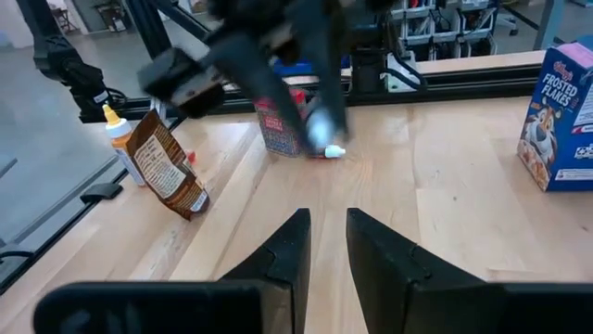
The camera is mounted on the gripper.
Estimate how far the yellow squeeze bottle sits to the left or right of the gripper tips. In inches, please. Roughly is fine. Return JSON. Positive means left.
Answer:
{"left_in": 10}
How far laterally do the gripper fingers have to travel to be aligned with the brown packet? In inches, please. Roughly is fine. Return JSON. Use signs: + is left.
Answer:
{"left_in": 6}
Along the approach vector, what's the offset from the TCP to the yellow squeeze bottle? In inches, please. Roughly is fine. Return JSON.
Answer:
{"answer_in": 11}
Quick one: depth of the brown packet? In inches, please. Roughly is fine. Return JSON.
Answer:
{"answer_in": 13}
